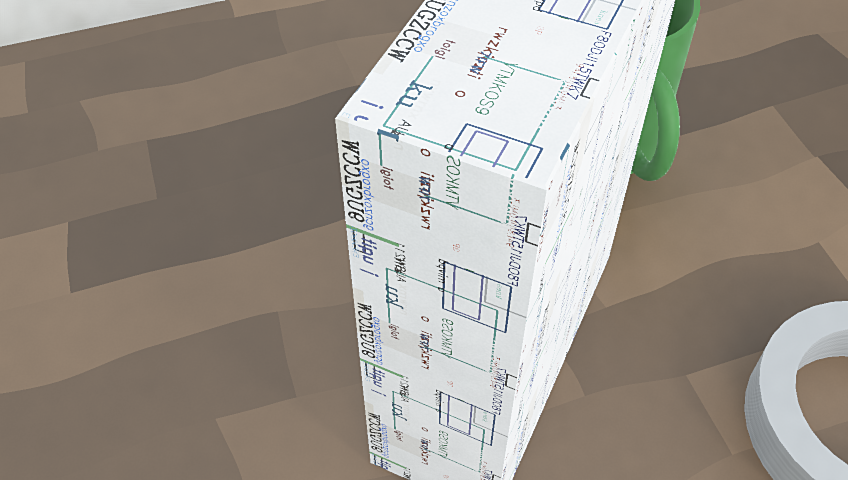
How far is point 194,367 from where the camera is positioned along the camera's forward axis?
1.423 ft

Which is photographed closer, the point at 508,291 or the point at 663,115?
the point at 508,291

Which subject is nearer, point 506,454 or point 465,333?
point 465,333

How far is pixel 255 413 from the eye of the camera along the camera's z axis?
0.42 meters

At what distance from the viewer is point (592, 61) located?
0.25m

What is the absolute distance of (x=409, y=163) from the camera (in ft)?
0.79

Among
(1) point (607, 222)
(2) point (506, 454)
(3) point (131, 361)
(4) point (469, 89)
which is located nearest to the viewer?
(4) point (469, 89)

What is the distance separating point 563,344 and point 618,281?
0.07 metres

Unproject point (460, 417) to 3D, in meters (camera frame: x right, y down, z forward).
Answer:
(0.013, 0.064, 0.334)

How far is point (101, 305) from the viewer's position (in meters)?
0.46

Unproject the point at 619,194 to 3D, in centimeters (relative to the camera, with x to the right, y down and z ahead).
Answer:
(8.7, -2.0, 40.8)

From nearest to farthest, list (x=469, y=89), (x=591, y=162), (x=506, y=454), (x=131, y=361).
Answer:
(x=469, y=89), (x=591, y=162), (x=506, y=454), (x=131, y=361)

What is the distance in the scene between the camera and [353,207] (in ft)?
0.88

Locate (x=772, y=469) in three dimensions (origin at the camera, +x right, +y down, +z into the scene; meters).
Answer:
(0.150, 0.099, 0.397)

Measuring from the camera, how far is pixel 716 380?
1.409 ft

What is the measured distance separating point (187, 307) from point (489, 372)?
207 millimetres

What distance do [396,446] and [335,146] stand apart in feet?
0.67

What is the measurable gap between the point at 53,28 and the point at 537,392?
516mm

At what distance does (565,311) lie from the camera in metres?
0.36

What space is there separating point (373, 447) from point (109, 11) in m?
0.47

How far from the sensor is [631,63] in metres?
0.29

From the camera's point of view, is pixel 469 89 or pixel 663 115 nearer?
pixel 469 89

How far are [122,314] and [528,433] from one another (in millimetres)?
207
